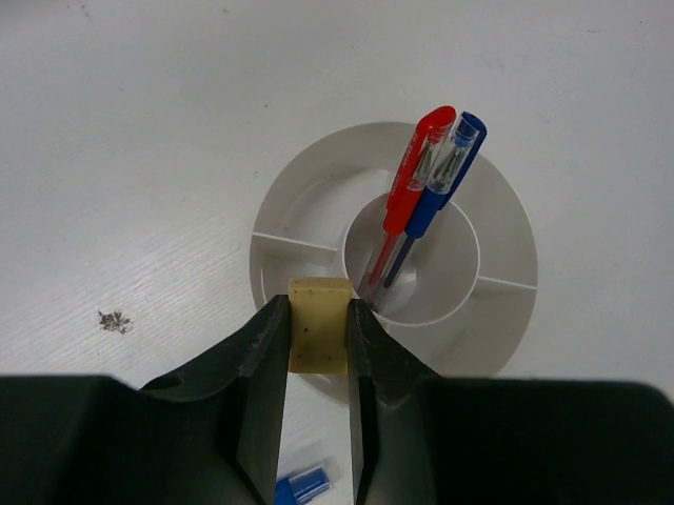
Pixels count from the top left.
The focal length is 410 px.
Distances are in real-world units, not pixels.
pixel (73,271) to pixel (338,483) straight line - 23.0 centimetres.
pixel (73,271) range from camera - 27.7 centimetres.
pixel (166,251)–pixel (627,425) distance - 28.9 centimetres.
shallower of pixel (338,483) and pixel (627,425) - Pixel (627,425).
